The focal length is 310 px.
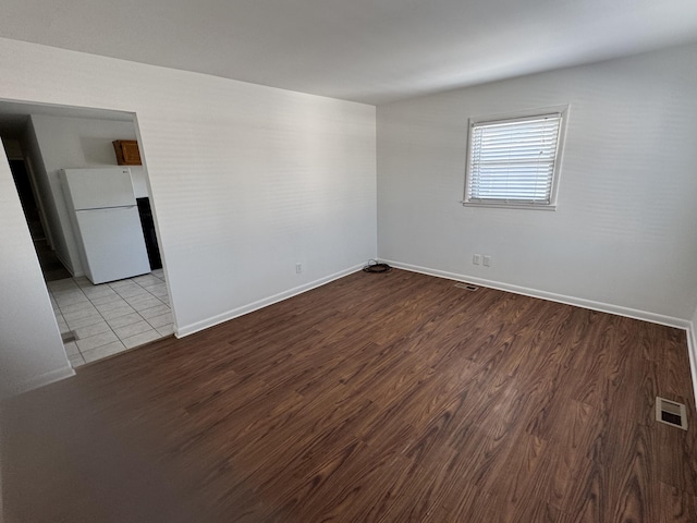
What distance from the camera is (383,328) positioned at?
3.06 meters

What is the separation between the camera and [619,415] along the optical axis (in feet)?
6.27

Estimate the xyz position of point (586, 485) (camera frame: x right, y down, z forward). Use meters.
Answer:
(1.14, 1.08, 1.51)

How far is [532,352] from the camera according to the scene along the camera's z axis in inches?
102

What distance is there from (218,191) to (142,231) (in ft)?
9.06

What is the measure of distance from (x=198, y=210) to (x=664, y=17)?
12.0 ft

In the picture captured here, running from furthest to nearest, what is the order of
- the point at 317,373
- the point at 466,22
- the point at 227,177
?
the point at 227,177 → the point at 317,373 → the point at 466,22

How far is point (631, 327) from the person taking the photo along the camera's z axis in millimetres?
2896

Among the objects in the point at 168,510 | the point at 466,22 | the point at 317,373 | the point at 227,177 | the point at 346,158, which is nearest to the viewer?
the point at 168,510

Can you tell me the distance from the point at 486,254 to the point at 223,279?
3.11 metres

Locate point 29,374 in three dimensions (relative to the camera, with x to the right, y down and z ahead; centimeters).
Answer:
(-233, 82, 229)

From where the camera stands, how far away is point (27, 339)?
7.35 ft

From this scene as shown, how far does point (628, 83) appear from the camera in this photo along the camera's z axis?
2721 mm

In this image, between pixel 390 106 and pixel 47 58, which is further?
pixel 390 106

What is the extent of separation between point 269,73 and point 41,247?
7.75 meters

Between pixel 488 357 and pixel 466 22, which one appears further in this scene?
pixel 488 357

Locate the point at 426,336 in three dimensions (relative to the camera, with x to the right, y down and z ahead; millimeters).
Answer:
(718, 688, 2893)

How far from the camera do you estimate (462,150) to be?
382 cm

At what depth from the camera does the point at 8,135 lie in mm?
5871

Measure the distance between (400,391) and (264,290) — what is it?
207 cm

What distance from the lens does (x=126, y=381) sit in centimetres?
239

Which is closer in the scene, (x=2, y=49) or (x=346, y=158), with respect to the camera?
(x=2, y=49)

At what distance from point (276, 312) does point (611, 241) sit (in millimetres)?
3498
